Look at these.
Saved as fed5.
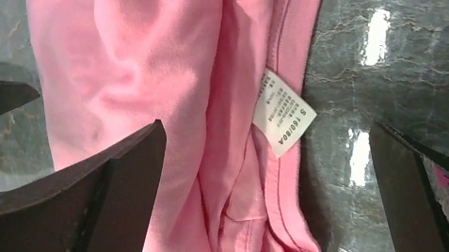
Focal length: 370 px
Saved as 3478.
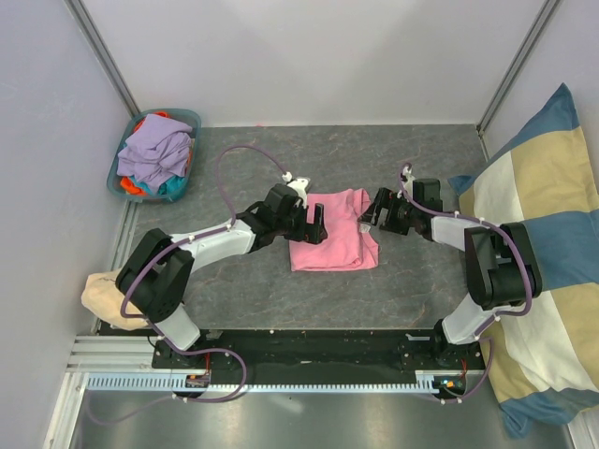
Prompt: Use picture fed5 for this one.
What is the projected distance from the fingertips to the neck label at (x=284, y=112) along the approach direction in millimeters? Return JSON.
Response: {"estimate_mm": 21}

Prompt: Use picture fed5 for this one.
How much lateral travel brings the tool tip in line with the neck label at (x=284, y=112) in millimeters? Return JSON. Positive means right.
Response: {"right_mm": 8}

